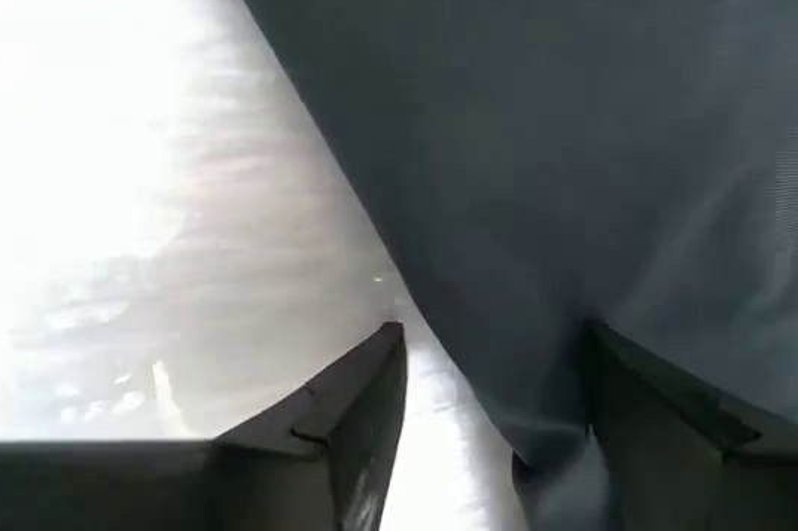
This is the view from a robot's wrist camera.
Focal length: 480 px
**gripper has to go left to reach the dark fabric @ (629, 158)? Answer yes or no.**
No

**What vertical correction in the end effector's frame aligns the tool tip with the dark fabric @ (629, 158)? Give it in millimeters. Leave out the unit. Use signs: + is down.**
-40

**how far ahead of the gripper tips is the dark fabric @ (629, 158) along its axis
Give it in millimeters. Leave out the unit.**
16

